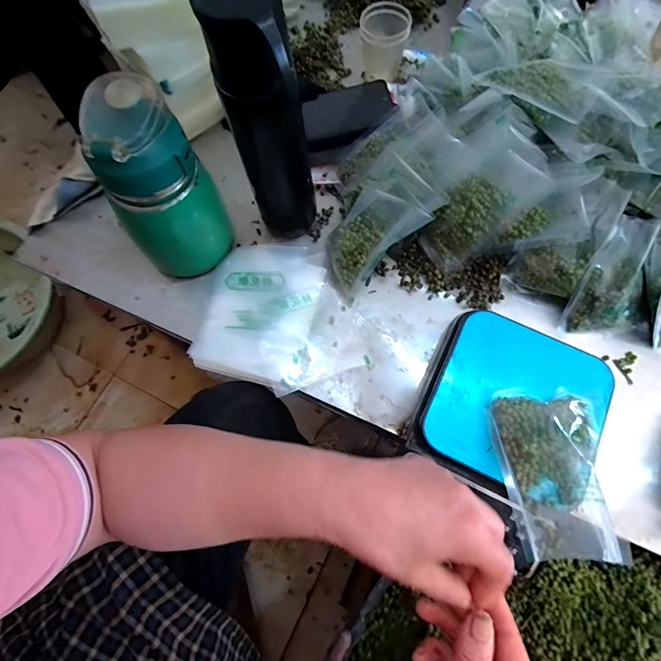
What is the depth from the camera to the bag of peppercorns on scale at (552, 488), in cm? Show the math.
Opposite edges: (497, 395), (629, 565)
True size across the line of sight: about 17.9 cm
Apparent size = sqrt((629 - 497)^2 + (565 - 395)^2) = 215 px
Focal length: about 380 px
Depth = focal length * true size / apparent size = 380 * 17.9 / 215 = 31.6 cm
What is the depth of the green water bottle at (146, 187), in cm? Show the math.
Opposite edges: (96, 78), (207, 273)
True size across the line of sight: about 22.6 cm
Apparent size = sqrt((207 - 96)^2 + (273 - 78)^2) = 224 px
Depth = focal length * true size / apparent size = 380 * 22.6 / 224 = 38.3 cm
